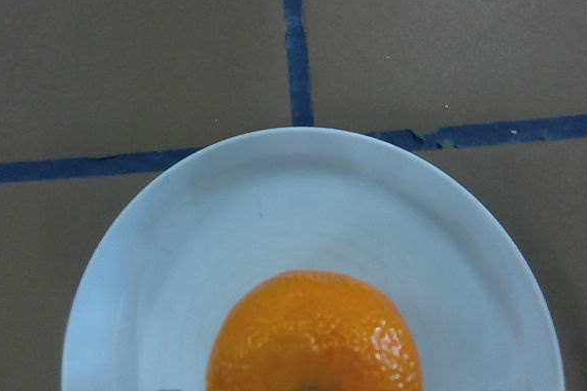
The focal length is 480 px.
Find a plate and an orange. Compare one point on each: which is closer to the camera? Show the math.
Plate: at (163, 248), depth ≈ 20.3 cm
Orange: at (311, 334), depth ≈ 15.3 cm
Depths: 15.3 < 20.3
Answer: orange
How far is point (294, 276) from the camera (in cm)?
18.8
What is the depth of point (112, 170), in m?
0.222
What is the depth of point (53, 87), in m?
0.234
